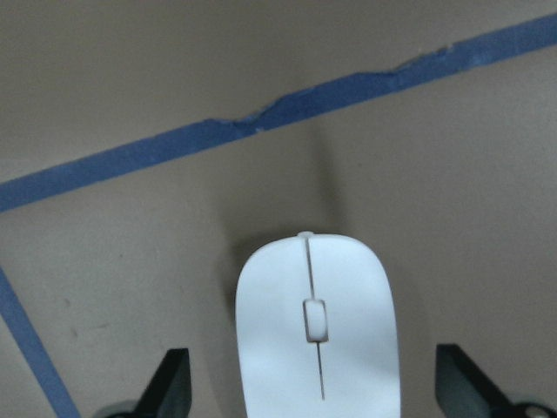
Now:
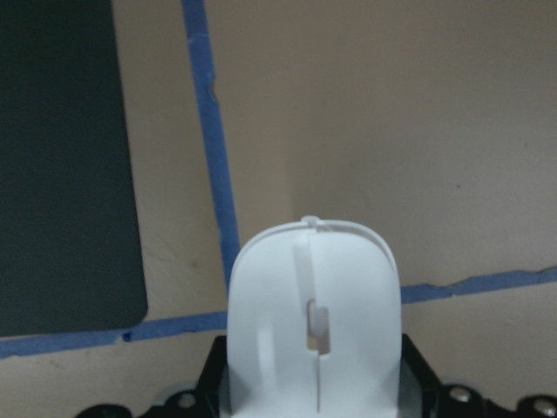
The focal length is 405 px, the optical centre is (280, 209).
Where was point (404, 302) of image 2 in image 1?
[188, 155]
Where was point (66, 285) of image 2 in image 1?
out of view
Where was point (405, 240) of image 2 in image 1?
[158, 55]
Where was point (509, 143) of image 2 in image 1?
out of view
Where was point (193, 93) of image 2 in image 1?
out of view
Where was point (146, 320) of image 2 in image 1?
out of view
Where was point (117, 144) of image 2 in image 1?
out of view
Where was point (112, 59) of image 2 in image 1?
out of view
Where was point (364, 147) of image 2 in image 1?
out of view
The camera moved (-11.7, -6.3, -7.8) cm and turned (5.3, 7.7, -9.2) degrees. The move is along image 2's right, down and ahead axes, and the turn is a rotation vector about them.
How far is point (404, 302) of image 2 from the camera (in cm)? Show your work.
Same point in image 1: (188, 155)
Lens distortion: small
With the camera's turn undone = (188, 155) rotated by (-5.3, -7.7, 9.2) degrees = (137, 172)
Shift in x = 137 − 404 = -267 px
Pixels from centre = 137 − 280 = -143 px
Depth = (focal length × move right − pixels from centre × move ahead) ÷ shift = (405 × (-11.7) − (-143) × (-7.8)) ÷ (-267) = (-4738.5 − 1115.4) ÷ (-267) = -5853.9 ÷ (-267) = 21.9 cm
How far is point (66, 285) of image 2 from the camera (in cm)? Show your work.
Same point in image 1: out of view, so can't triangulate
Depth ≈ 19.8 cm
